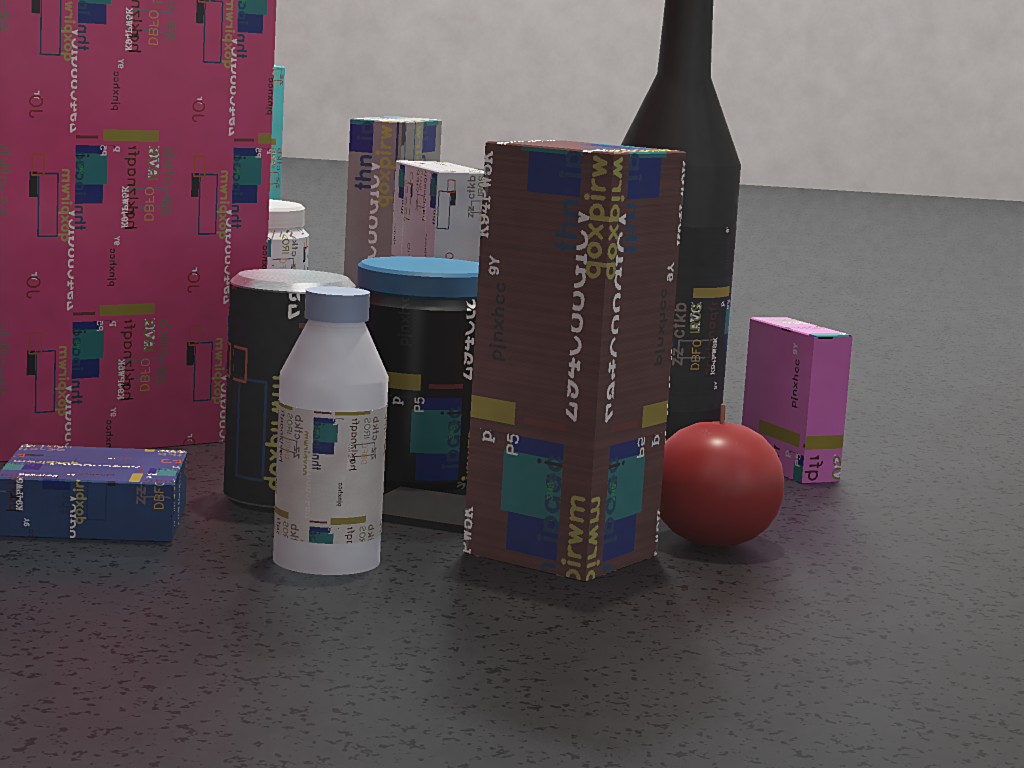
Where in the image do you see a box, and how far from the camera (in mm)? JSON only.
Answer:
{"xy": [93, 493], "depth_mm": 918}

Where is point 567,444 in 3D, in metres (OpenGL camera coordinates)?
(0.026, -0.029, -0.894)

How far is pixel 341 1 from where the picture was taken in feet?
12.713

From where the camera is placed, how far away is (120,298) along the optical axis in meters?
1.100

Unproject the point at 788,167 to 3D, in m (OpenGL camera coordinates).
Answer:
(0.568, 0.445, -3.901)

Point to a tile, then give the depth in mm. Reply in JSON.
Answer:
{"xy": [425, 509], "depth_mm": 1004}

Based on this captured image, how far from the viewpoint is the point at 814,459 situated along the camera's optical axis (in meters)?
1.137

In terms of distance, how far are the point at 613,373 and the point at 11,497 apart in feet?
0.971

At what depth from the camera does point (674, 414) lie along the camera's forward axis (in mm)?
1128

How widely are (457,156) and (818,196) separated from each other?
29.68 inches

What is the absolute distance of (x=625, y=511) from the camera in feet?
3.017

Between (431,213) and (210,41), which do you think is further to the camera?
(431,213)

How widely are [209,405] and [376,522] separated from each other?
11.12 inches

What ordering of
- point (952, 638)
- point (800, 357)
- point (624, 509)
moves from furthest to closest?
1. point (800, 357)
2. point (624, 509)
3. point (952, 638)

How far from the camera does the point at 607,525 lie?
907 mm

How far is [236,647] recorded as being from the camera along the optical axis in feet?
2.538

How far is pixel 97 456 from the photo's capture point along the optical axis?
96.9 cm

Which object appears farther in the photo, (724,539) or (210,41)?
(210,41)

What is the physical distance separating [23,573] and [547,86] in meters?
3.123
